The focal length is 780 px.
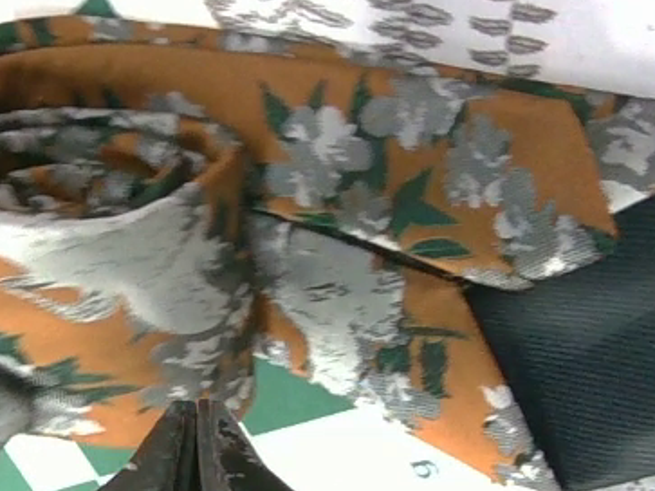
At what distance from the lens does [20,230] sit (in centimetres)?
12.3

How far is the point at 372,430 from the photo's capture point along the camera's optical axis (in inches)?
7.28

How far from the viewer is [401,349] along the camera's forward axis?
157 mm

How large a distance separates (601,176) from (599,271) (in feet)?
0.054

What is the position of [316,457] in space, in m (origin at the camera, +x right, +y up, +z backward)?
(-0.003, -0.054, -0.196)

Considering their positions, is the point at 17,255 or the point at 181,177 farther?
the point at 181,177

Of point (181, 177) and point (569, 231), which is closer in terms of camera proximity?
point (569, 231)

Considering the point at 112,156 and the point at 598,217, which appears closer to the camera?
the point at 598,217

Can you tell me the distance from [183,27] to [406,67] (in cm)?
4.9

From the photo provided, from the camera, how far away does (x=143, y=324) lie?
5.49 inches

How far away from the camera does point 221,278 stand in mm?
147

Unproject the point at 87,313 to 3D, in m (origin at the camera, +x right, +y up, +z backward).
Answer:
(-0.043, -0.012, -0.134)

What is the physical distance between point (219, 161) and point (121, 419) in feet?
0.178

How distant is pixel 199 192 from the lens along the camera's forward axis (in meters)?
0.137

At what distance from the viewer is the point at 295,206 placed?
15.3 centimetres

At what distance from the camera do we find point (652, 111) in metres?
0.130

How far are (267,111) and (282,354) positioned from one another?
5.7cm

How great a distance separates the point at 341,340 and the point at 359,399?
15 mm

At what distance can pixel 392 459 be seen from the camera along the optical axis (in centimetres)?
18.6

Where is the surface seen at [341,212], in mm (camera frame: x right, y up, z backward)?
(2, 6, -149)

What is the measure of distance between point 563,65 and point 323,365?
0.075 meters
